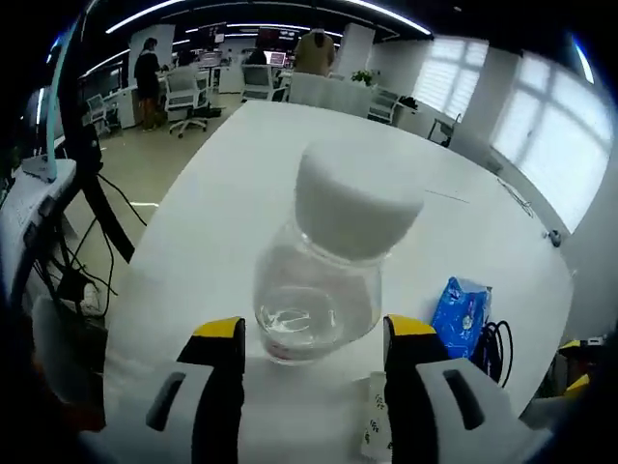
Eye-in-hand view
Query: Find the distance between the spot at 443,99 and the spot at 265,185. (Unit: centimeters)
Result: 401.3 cm
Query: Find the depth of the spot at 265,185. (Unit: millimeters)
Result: 323 mm
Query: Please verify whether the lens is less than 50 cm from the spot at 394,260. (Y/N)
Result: Y
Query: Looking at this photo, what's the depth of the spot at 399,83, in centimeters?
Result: 360.6 cm
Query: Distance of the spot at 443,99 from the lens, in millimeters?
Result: 2557 mm
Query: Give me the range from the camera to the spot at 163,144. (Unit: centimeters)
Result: 185.6 cm
